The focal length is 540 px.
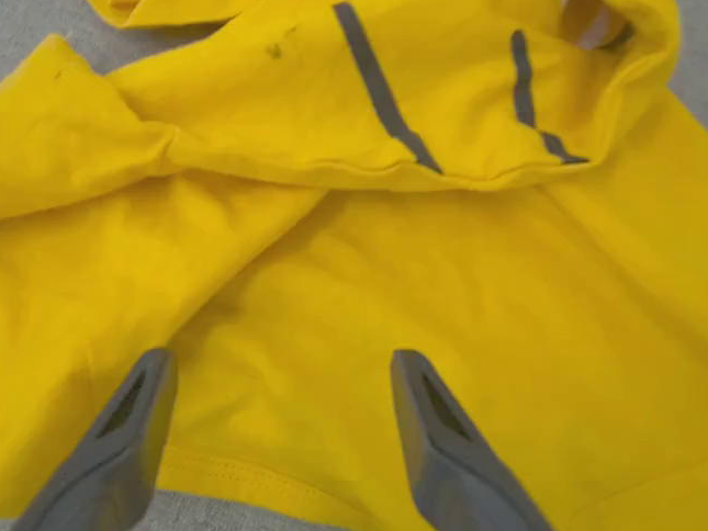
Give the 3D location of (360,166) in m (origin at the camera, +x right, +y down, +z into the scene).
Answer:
(0.002, -0.028, 0.156)

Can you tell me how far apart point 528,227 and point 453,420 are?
4.17 inches

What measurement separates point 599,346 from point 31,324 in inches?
6.74

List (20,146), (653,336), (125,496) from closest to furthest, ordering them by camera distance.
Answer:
(125,496)
(20,146)
(653,336)

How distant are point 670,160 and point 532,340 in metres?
0.074

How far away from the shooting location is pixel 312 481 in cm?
15.6

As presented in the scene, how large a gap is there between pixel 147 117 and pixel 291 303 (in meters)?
0.071

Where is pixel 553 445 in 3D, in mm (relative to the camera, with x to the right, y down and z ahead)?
(59, 54, 165)

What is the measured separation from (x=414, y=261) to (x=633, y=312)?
68 mm

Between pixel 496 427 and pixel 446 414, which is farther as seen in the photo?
pixel 496 427

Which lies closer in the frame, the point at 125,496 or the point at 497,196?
the point at 125,496

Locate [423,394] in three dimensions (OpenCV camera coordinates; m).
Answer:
(0.012, 0.022, 0.093)

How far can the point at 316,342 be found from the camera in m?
0.166

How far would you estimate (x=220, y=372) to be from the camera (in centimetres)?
16.1

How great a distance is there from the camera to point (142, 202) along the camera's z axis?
162 millimetres

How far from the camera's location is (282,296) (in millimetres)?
168

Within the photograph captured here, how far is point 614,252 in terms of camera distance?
175 millimetres

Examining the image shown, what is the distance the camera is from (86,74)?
15.2 cm

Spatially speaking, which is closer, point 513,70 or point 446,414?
point 446,414

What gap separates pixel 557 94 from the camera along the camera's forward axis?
16.7 centimetres

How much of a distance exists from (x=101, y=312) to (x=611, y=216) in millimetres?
156

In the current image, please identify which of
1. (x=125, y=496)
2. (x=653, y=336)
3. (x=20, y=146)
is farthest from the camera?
(x=653, y=336)

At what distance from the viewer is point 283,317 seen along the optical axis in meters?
0.167
